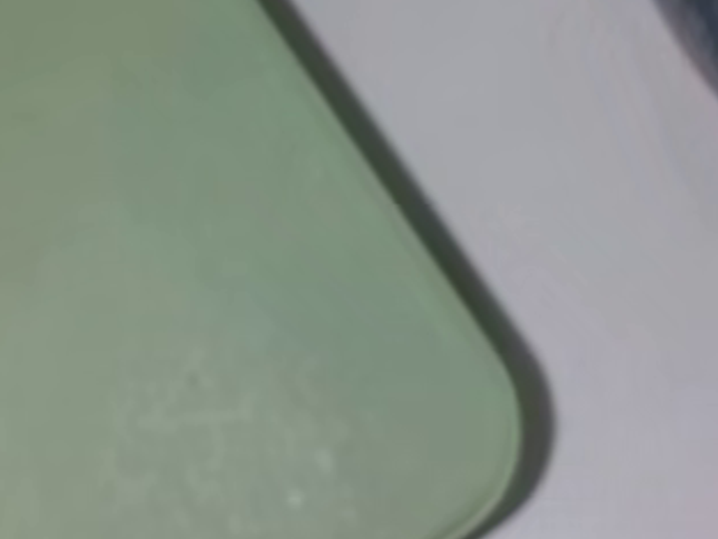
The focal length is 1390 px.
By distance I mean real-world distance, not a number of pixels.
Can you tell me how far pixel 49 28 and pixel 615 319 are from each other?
208mm

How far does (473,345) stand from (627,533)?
0.216 ft

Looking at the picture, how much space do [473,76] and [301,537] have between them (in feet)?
0.472

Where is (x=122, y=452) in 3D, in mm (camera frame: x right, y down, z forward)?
(-72, 56, 433)

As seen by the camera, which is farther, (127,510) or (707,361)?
(127,510)

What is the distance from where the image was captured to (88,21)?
452 millimetres

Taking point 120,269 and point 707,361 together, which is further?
point 120,269

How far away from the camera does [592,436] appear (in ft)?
1.275

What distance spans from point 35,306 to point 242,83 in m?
0.097

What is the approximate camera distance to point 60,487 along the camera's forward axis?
1.438 ft

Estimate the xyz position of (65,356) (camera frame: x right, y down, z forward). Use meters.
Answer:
(-0.092, 0.027, 0.443)

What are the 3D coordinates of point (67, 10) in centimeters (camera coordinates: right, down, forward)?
(-9.5, -8.5, 45.6)

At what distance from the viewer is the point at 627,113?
1.290 feet

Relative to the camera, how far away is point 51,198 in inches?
17.74

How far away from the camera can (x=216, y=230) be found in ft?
1.409

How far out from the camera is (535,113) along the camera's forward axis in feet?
1.320

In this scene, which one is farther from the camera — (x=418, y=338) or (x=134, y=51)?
(x=134, y=51)

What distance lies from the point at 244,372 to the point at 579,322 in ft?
0.335

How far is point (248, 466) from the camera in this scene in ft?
1.372

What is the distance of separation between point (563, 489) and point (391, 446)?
0.050m

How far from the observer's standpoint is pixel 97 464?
0.435 metres
